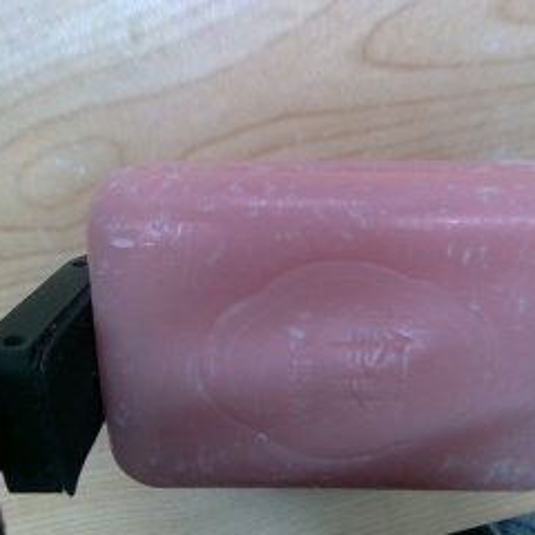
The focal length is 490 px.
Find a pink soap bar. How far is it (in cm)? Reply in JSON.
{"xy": [353, 306], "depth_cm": 6.6}
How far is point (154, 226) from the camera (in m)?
0.063
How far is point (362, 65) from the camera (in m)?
0.097
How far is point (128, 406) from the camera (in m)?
0.074
